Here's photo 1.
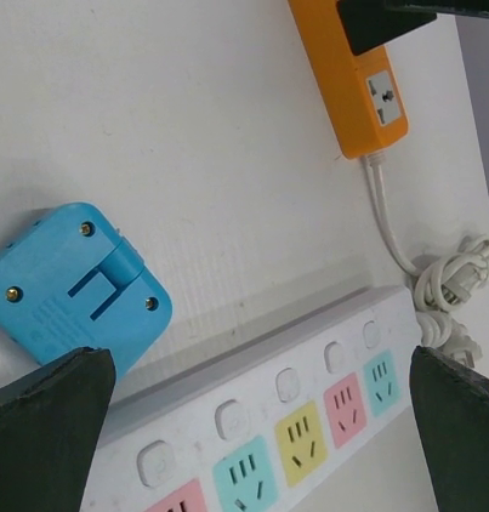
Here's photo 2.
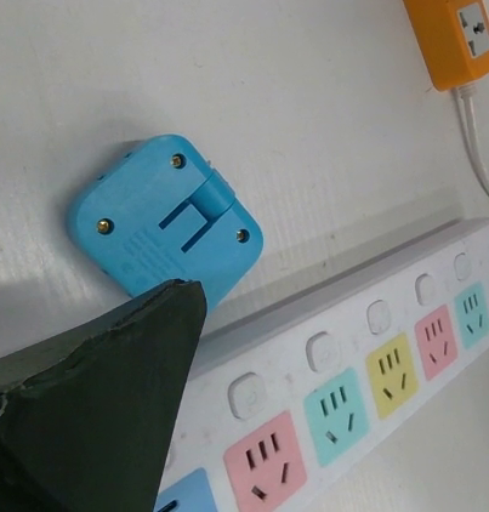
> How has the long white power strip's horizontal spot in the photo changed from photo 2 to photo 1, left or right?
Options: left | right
left
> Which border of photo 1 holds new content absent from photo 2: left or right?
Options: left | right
right
